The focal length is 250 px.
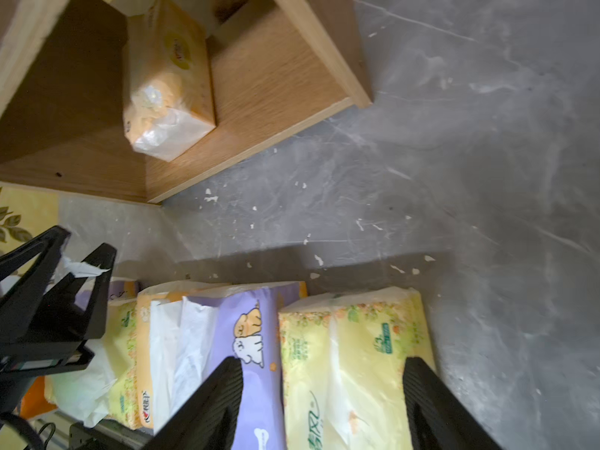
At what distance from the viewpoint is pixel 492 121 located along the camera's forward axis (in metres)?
0.16

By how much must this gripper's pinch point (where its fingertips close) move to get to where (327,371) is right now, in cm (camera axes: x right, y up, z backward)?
(0.9, -3.2, -5.7)

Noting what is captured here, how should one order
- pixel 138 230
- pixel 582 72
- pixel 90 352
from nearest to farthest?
pixel 582 72 → pixel 90 352 → pixel 138 230

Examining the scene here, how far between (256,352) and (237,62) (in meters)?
0.26

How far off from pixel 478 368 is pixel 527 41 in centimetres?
19.8

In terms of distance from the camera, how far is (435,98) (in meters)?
0.18

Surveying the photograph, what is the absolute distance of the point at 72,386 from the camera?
273mm

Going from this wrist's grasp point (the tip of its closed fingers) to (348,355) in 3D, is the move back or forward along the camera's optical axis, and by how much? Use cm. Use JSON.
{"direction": "forward", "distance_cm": 5.2}

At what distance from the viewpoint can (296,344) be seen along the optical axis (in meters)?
0.17

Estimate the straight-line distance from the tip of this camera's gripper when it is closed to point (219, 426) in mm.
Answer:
37

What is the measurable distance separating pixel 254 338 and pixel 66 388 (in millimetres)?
245

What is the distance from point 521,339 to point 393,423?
9.1 centimetres

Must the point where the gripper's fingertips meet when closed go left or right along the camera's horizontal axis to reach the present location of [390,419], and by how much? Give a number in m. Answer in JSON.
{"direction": "right", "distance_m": 0.041}

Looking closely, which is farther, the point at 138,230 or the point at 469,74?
the point at 138,230

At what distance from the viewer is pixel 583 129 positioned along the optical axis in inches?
5.24

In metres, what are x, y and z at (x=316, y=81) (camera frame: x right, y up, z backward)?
(0.015, 0.113, -0.214)

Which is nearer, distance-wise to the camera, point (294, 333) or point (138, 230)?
point (294, 333)

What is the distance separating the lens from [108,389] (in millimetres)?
264

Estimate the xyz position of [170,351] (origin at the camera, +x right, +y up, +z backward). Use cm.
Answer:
(-10.8, -10.0, -22.2)

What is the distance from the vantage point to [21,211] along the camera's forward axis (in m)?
0.56

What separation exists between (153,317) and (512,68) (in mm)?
329

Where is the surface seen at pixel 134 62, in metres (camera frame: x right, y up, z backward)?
(-0.166, 0.154, -0.270)

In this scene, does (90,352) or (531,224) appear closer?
(531,224)

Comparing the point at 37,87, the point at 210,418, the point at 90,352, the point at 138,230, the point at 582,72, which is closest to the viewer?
the point at 210,418

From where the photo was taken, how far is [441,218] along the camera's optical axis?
0.17 metres

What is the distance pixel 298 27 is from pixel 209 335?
0.626ft

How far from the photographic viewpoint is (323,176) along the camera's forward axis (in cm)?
22.7
